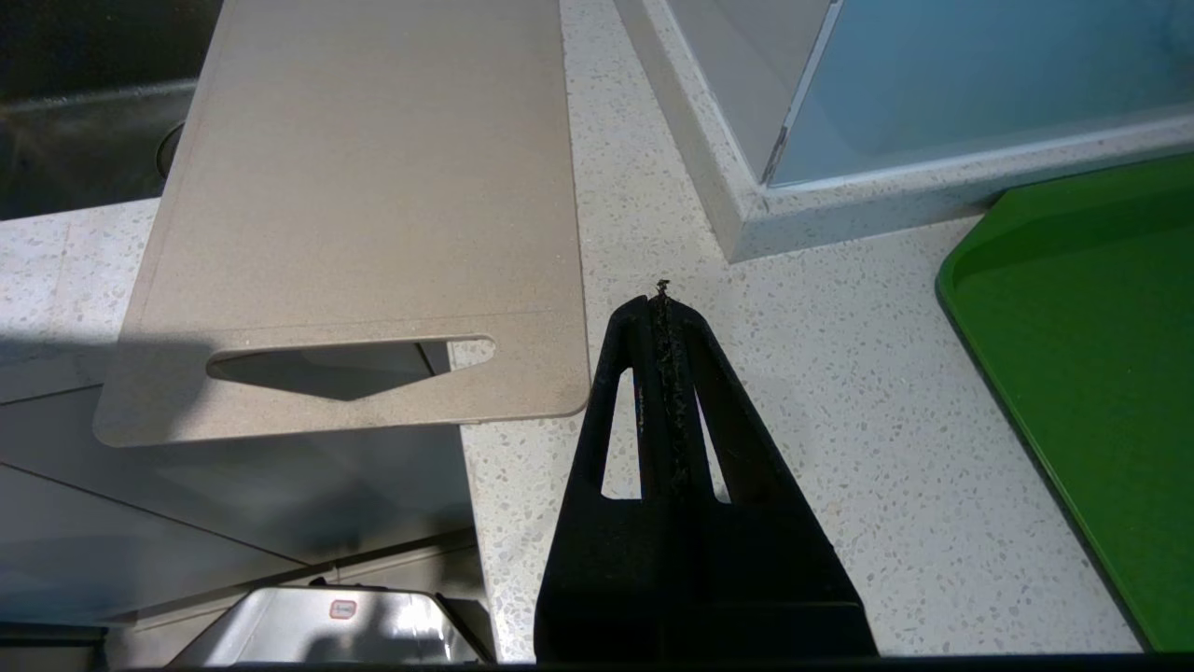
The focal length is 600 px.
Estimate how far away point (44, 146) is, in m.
0.67
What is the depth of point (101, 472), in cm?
49.3
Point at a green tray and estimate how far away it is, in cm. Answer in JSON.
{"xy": [1091, 373], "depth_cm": 34.0}
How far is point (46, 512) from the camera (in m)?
0.54
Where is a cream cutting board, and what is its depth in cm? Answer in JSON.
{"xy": [364, 205], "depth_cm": 37.2}
